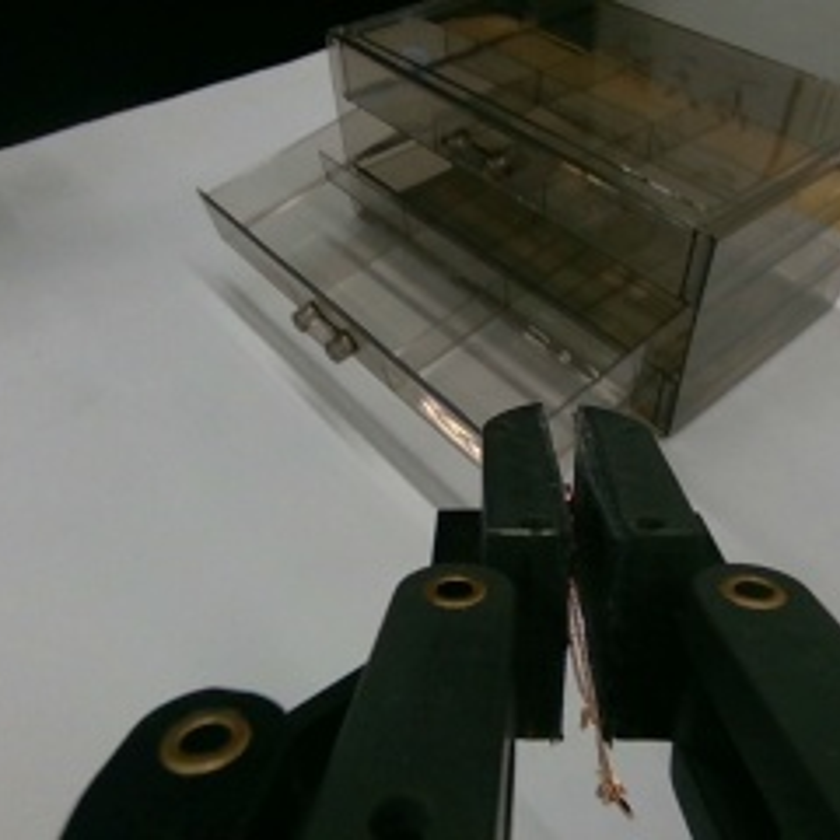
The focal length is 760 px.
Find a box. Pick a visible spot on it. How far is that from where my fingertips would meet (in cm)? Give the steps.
Where the fingertips would meet: at (555, 463), depth ≈ 11.2 cm
Box: at (554, 232), depth ≈ 31.1 cm
Ahead = object depth - fingertip depth = 31.1 - 11.2 = 19.9 cm
Right of the fingertips ≈ 1.5 cm
Down from the fingertips ≈ -8.3 cm
Straight-line distance = √(ahead² + right² + down²) = √(19.9² + 1.5² + (-8.3)²) = 21.6 cm
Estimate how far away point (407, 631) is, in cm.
6.5
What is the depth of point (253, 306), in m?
0.39
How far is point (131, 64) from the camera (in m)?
1.14
